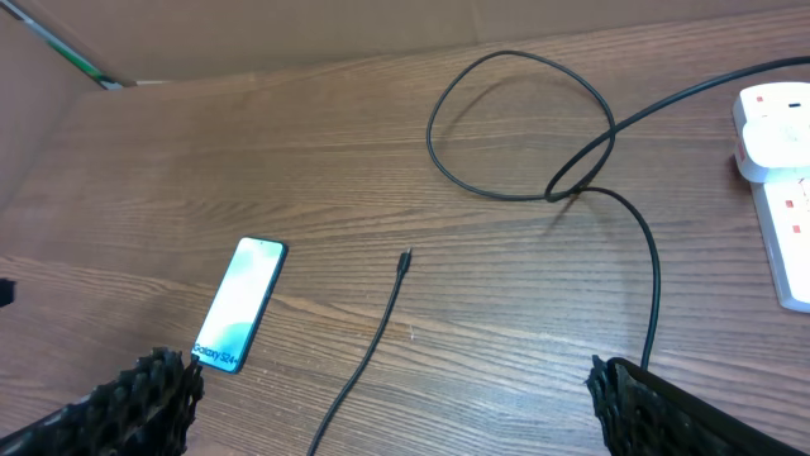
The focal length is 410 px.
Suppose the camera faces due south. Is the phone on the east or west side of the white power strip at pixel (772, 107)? east
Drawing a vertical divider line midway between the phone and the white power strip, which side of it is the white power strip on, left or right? right
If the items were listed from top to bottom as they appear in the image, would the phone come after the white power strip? yes
